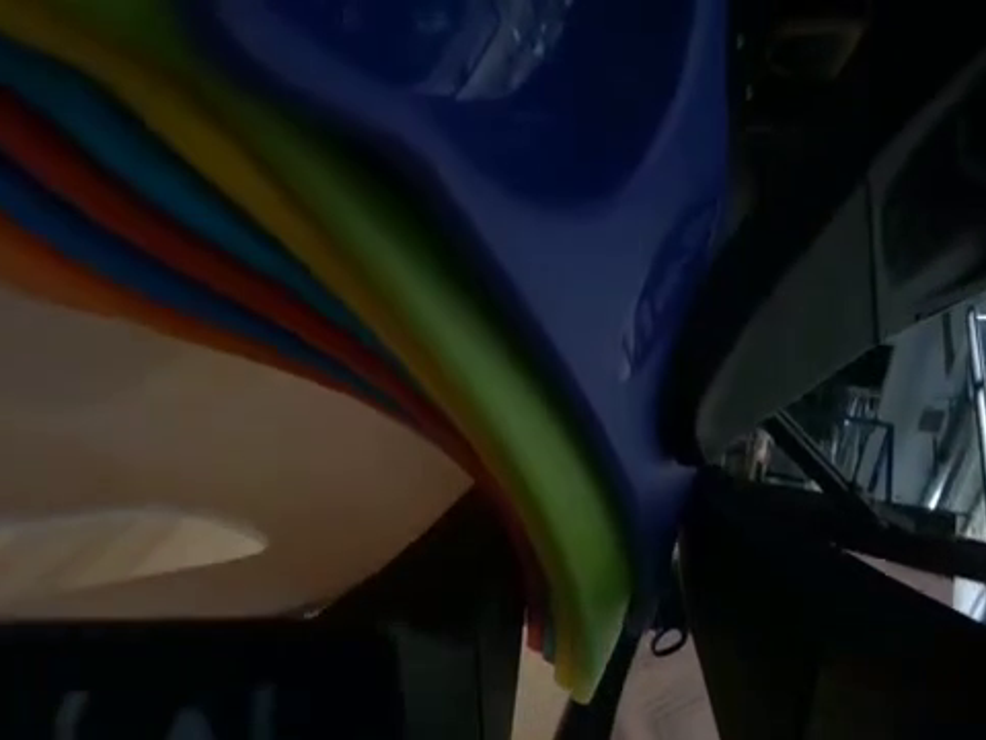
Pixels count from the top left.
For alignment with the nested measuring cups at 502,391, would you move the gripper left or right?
left
